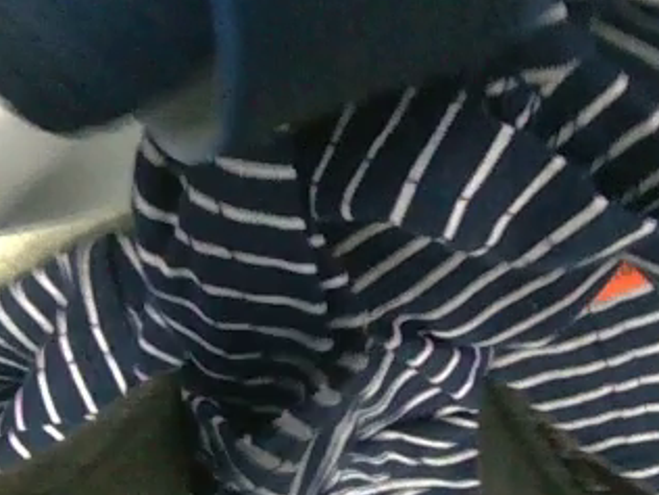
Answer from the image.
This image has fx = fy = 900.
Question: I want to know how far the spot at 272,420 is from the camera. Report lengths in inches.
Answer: 6.1

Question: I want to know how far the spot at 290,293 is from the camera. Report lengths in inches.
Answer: 5.5

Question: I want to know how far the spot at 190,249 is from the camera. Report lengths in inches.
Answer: 5.5

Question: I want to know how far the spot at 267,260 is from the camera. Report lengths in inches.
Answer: 5.4

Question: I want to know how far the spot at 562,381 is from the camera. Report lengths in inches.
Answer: 7.0

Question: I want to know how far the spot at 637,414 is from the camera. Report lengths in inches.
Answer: 7.0

